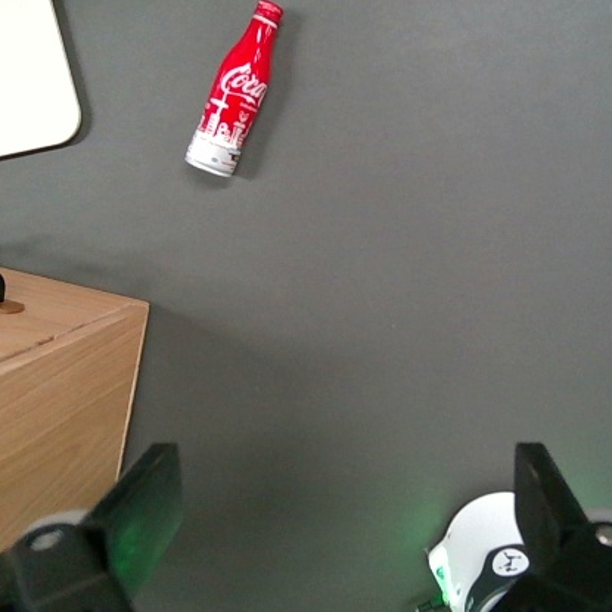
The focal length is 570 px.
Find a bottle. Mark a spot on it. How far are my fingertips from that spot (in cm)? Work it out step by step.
Where the fingertips would meet: at (341, 454), depth ≈ 15.5 cm
Bottle: at (244, 74), depth ≈ 58.8 cm
Ahead = object depth - fingertip depth = 58.8 - 15.5 = 43.3 cm
Right of the fingertips ≈ -12.8 cm
Down from the fingertips ≈ -24.5 cm
Total distance = √(ahead² + right² + down²) = √(43.3² + (-12.8)² + (-24.5)²) = 51.4 cm
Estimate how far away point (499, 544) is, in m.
0.622
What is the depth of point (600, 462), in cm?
67.8
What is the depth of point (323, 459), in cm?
68.5
